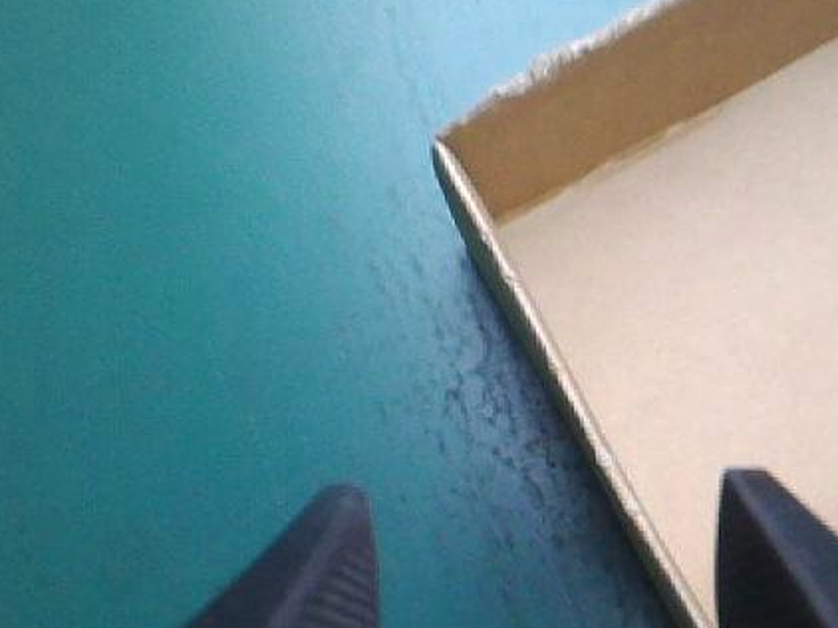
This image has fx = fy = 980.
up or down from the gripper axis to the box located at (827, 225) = Down
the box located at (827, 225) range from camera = 38.5 cm
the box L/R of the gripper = Right
